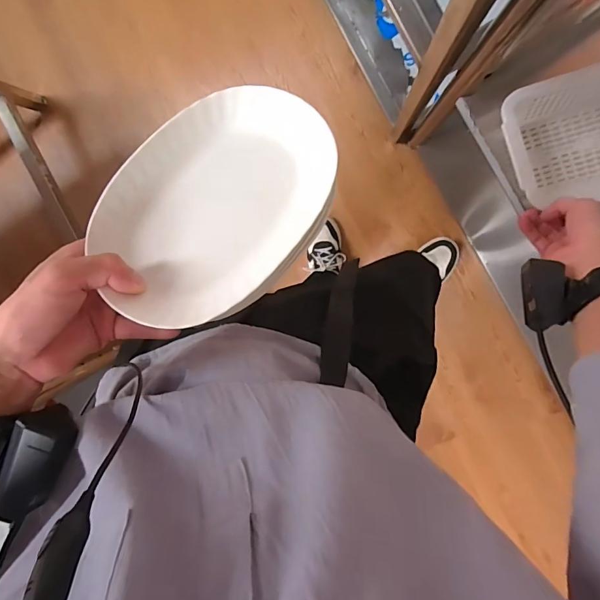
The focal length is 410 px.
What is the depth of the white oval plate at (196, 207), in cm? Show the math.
Endpoints: (112, 309), (314, 107)
Physical size: about 21.3 cm
Apparent size = sqrt((314 - 112)^2 + (309 - 107)^2) = 286 px
Depth = focal length * physical size / apparent size = 410 * 21.3 / 286 = 30.5 cm
